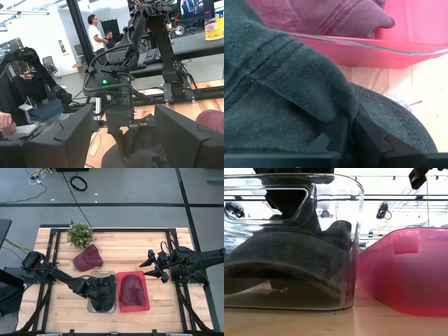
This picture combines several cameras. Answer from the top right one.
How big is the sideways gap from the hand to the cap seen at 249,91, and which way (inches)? 2.5 inches to the left
